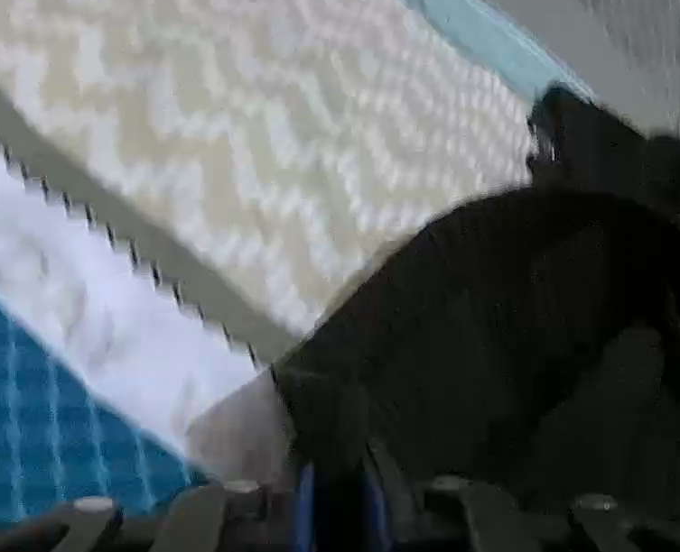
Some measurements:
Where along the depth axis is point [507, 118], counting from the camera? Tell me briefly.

Around 376 mm.

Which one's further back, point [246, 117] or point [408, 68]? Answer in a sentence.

Point [408, 68] is further.

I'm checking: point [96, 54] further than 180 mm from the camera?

yep

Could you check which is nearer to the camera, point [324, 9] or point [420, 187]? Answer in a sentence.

Point [420, 187] is closer.

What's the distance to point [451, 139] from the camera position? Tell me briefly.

331 mm or so.

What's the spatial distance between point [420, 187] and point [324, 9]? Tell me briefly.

Around 127 mm.

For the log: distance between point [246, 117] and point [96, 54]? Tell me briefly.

Looks like 66 mm.

